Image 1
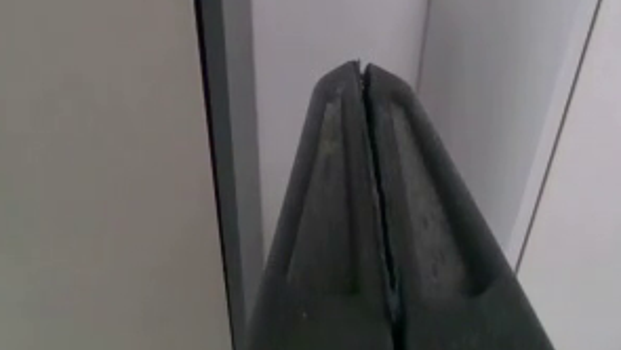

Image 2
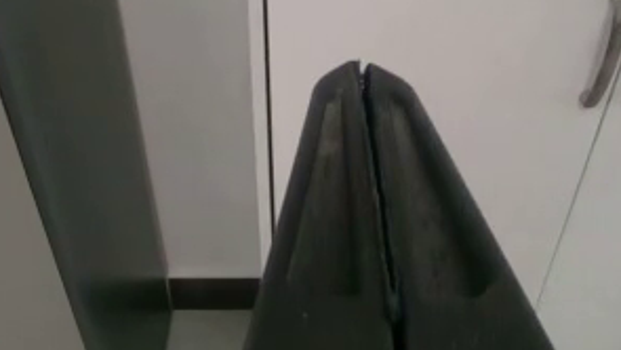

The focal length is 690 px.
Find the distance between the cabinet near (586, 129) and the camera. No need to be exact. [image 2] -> Around 50 centimeters.
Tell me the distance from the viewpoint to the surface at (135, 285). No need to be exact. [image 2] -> About 82 centimeters.
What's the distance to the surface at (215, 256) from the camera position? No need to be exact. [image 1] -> That's 42 centimeters.
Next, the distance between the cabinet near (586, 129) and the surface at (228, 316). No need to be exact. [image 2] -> The distance is about 66 centimeters.
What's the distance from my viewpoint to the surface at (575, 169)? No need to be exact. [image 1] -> Estimated at 38 centimeters.
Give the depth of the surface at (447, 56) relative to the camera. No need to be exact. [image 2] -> I'd say 45 centimeters.
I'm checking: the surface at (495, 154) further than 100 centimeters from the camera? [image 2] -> no
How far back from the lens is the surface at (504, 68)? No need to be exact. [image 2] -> I'd estimate 46 centimeters.
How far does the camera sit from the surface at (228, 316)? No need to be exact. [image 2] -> Roughly 102 centimeters.
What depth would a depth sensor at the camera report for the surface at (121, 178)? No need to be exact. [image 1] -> Estimated at 37 centimeters.
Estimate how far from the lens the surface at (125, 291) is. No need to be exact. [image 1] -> 43 centimeters, roughly.
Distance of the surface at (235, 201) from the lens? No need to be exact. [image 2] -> Around 90 centimeters.
